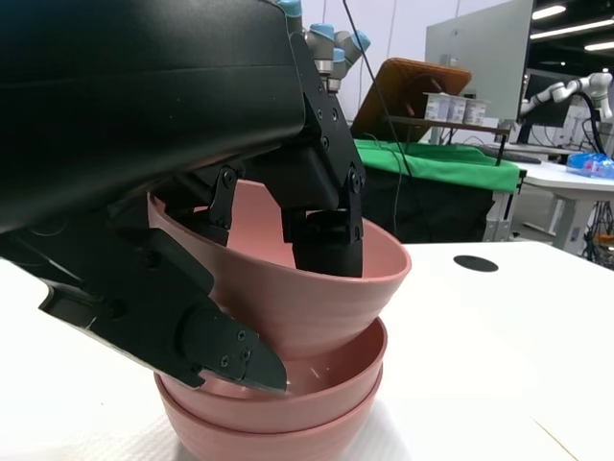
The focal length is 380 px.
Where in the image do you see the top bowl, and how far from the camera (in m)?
(317, 289), 0.127 metres
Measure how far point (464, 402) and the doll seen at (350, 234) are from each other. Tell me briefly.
I can't tell, because I don't see any doll.
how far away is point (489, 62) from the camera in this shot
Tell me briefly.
It's 1.264 metres away.
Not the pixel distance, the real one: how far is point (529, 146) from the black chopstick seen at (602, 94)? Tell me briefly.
I don't see the black chopstick anywhere in the frame.
